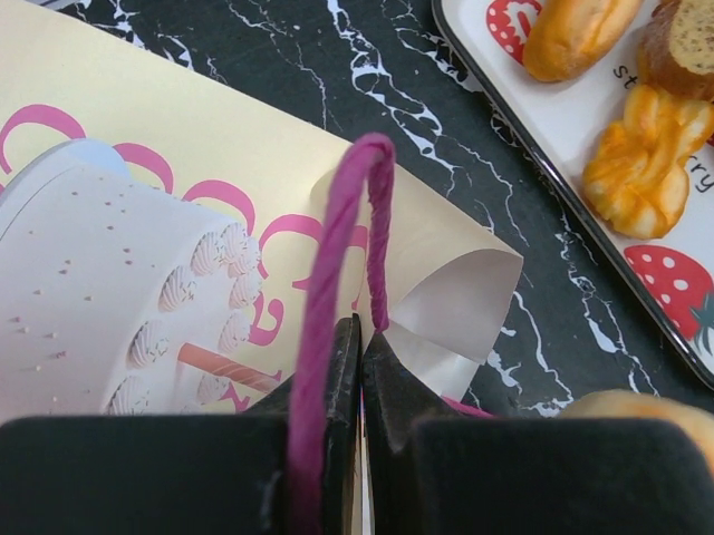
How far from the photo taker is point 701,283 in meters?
0.315

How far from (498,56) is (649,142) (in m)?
0.114

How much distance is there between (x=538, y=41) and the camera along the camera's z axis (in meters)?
0.300

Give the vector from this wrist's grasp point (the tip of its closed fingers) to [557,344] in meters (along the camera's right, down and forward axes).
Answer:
(0.126, 0.029, 0.153)

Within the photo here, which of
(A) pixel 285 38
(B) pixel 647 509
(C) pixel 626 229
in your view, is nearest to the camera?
(B) pixel 647 509

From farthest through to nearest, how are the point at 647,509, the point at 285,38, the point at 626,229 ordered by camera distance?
the point at 285,38
the point at 626,229
the point at 647,509

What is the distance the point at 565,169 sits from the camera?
31.7 centimetres

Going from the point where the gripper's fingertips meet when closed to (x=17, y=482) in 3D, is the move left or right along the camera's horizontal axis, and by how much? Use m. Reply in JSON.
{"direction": "left", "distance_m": 0.023}

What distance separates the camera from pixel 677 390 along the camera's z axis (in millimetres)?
304

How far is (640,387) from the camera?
0.992 feet

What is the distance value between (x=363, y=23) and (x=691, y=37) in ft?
0.674

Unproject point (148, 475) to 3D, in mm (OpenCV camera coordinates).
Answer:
(-14, 14, 32)

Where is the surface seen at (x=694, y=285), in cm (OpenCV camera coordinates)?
(22.5, 1.2, 31.4)

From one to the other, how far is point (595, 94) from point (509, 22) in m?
0.078

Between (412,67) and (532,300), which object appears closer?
(532,300)

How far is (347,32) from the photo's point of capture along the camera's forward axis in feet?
1.074

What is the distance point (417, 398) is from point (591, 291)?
0.267 metres

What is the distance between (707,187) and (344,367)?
1.132ft

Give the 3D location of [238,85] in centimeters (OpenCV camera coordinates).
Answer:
(-7.7, -11.8, 31.3)

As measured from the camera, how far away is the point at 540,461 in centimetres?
3.1

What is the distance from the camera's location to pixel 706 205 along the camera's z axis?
326 mm

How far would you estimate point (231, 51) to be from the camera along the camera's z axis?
0.317m

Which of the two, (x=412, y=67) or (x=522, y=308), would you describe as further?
(x=412, y=67)

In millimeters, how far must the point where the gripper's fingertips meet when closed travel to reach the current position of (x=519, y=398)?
186

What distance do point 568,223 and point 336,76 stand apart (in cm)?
18.3

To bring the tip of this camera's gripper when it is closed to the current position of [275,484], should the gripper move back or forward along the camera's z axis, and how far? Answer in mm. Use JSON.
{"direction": "back", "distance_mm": 111}

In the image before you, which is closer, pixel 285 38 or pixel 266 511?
pixel 266 511
